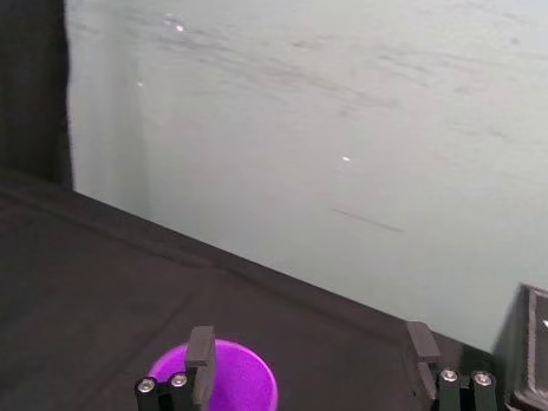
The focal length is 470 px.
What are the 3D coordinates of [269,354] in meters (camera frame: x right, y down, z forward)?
(-0.003, 0.126, 0.396)

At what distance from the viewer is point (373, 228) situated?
28.39 inches

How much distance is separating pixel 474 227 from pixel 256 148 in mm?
354

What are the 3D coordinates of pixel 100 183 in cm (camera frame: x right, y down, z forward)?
(-36.5, -4.6, 98.4)

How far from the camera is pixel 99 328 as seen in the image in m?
0.40

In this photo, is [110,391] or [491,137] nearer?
[110,391]

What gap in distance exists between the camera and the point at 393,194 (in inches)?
26.98

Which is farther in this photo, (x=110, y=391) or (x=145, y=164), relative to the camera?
(x=145, y=164)

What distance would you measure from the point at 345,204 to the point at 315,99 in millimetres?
169

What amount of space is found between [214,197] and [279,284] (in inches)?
15.70

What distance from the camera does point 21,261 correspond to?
1.531 ft

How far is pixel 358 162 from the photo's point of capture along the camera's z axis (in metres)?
0.69

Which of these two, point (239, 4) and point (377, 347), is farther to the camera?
point (239, 4)

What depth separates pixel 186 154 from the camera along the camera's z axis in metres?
0.84

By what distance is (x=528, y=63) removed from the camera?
1.778 feet

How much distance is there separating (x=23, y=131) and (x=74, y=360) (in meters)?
0.58

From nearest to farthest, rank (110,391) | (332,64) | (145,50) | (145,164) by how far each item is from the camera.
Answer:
(110,391) < (332,64) < (145,50) < (145,164)

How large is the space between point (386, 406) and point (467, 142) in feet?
1.26

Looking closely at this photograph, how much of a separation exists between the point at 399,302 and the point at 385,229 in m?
0.13

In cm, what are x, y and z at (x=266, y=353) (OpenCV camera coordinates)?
(-0.6, 12.5, 39.7)

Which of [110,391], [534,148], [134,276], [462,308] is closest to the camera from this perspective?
[110,391]

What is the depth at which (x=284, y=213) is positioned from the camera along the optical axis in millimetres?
790

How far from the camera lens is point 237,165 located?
800 millimetres
